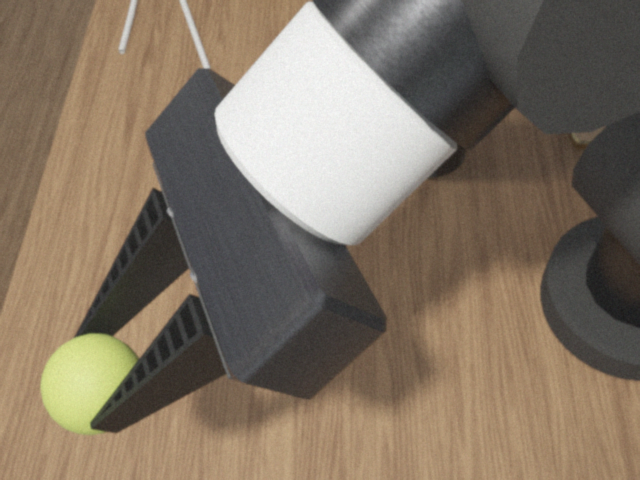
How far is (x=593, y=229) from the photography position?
0.554m

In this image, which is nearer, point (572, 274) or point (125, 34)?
point (572, 274)

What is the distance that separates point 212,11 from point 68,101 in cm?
18.0

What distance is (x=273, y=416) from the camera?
0.523m

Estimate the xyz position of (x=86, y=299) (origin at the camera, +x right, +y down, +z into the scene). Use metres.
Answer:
(-0.189, 0.048, 0.584)

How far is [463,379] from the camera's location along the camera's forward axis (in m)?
0.531

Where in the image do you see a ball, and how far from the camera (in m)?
(84, 379), 0.271 m

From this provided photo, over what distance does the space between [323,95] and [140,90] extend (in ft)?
1.767

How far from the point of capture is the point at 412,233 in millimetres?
602

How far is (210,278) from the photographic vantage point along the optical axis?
232mm

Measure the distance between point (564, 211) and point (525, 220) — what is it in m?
0.035

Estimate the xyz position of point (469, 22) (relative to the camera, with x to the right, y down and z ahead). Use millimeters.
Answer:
(40, -59, 195)

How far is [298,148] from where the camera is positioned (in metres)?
0.215

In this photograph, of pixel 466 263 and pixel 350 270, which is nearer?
pixel 350 270

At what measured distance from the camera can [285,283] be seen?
0.684 ft

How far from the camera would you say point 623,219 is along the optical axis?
1.415ft

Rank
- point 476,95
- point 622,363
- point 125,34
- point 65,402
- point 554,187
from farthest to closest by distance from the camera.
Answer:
1. point 125,34
2. point 554,187
3. point 622,363
4. point 65,402
5. point 476,95

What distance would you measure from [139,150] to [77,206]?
0.077 meters
